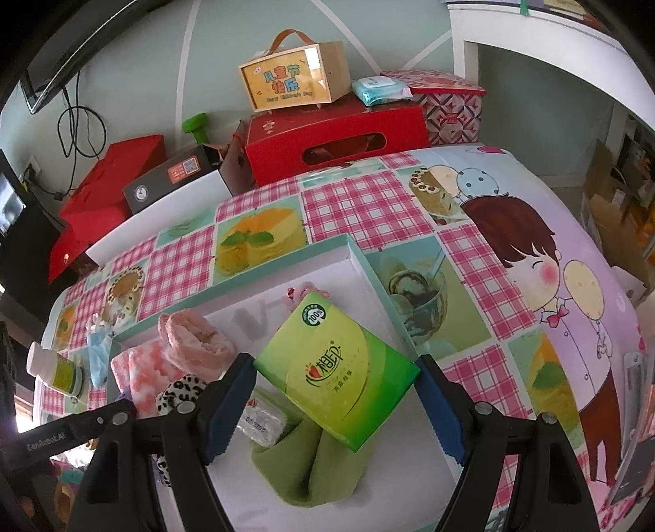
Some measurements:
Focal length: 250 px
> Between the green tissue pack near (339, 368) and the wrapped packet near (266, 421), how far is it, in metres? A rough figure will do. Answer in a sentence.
Measured point to point, the wrapped packet near (266, 421) and the green tissue pack near (339, 368) are 0.05 m apart.
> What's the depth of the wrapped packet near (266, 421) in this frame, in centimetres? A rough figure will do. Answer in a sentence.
From the viewpoint of this photo, the wrapped packet near (266, 421) is 11 cm away.
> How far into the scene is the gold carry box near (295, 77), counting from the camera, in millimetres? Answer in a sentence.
The depth of the gold carry box near (295, 77) is 355 mm.
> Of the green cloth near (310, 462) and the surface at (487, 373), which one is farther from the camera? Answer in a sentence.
Of the surface at (487, 373) and the green cloth near (310, 462), the one sitting further away is the surface at (487, 373).
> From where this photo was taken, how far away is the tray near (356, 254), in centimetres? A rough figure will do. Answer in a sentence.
The estimated depth of the tray near (356, 254) from the camera is 21 cm.
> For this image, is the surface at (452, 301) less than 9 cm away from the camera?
No.
